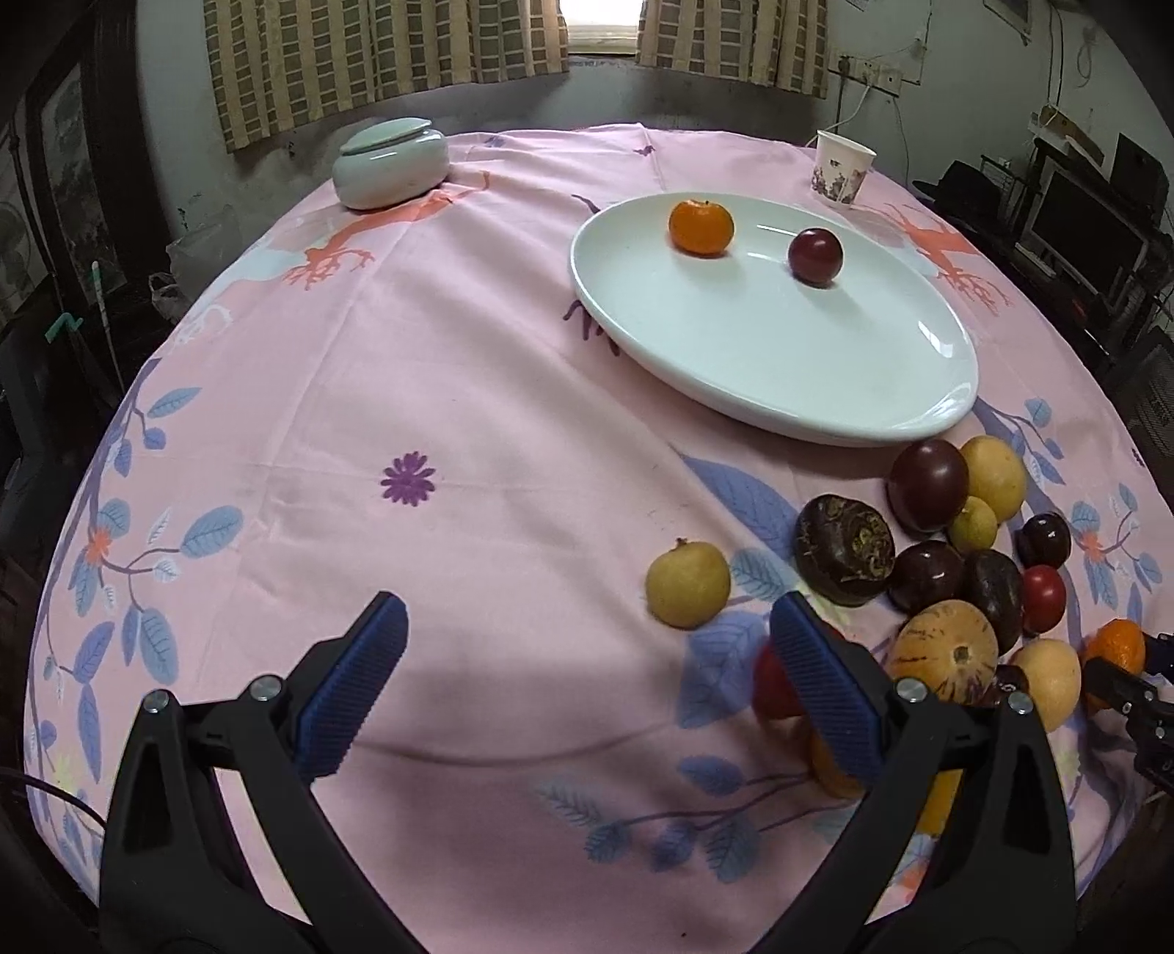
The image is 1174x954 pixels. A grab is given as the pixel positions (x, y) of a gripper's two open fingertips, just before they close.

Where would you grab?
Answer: [[620, 559], [750, 622]]

